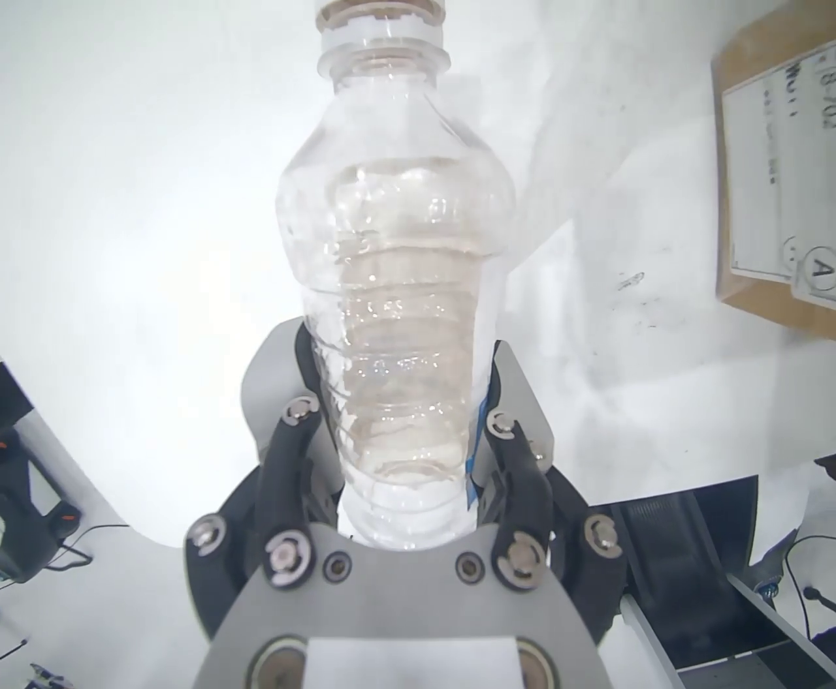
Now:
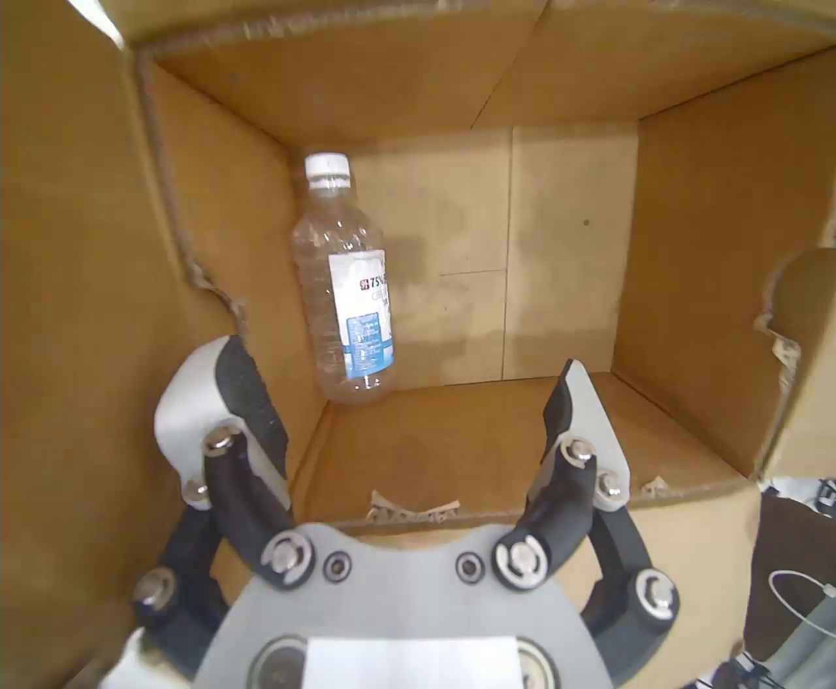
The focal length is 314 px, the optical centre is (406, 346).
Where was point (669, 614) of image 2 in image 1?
on the gripper
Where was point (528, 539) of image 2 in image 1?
on the gripper
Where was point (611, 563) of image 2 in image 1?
on the gripper
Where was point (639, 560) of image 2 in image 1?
on the gripper
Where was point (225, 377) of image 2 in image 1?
on the gripper
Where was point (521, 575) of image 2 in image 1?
on the gripper
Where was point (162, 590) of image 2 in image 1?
on the gripper
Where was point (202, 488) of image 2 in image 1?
on the gripper
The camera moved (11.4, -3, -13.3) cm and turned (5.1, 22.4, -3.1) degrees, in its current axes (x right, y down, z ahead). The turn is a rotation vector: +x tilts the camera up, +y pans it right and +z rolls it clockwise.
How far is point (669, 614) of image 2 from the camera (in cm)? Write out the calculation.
In image 1: it moves with the camera, so can't triangulate
Depth by eye ~ 6.0 cm
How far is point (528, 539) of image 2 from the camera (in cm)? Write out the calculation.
In image 1: it moves with the camera, so can't triangulate
Depth by eye ~ 6.0 cm
